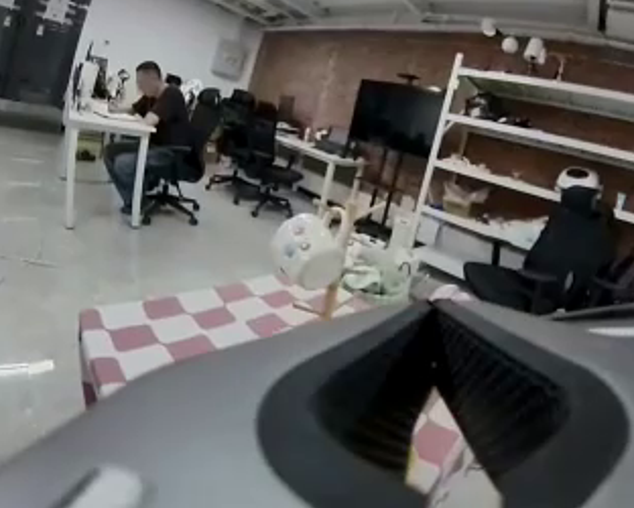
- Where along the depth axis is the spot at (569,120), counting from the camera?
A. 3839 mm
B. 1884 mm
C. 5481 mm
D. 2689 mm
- B. 1884 mm
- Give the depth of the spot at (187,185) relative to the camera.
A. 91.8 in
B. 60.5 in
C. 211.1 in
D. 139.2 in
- D. 139.2 in
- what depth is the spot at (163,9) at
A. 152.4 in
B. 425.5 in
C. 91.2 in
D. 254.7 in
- A. 152.4 in
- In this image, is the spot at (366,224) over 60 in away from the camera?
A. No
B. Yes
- B. Yes
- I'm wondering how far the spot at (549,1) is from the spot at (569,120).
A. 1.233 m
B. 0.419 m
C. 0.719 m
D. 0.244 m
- A. 1.233 m
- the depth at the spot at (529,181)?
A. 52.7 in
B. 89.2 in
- B. 89.2 in
